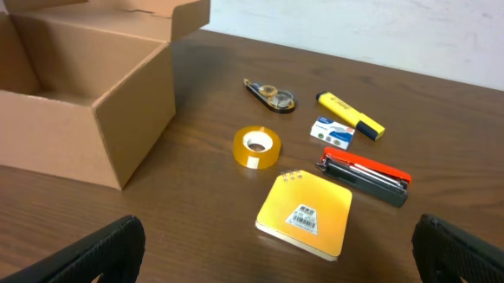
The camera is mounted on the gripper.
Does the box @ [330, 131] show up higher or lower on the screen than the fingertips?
higher
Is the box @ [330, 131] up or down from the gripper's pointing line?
down
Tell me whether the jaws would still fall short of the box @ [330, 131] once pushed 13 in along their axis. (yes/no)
no
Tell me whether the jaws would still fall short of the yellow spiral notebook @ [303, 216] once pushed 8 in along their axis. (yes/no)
no
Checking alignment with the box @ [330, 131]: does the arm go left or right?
right
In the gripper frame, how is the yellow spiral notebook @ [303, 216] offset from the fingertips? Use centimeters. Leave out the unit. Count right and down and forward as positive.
(+2.7, +10.9, +13.7)
